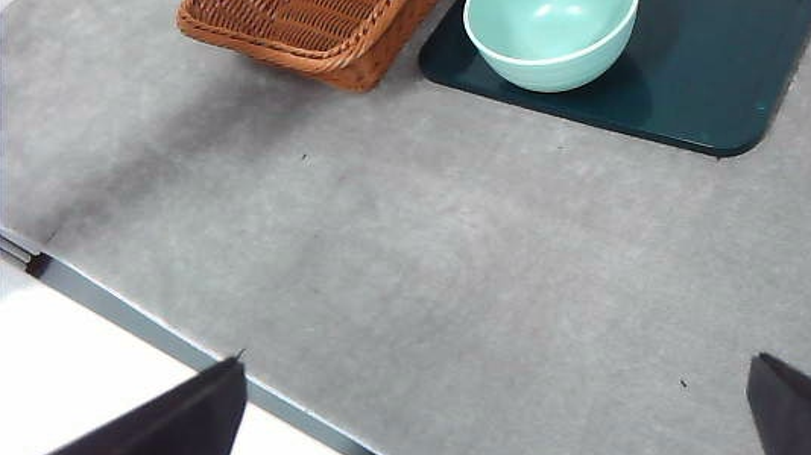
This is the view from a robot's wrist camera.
(1) Would a move to the left bring the gripper in line with the bowl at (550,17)? (yes/no)
Solution: no
(2) Does the robot need to move its hand up or down, as its camera sees things, to point at the bowl?
Solution: up
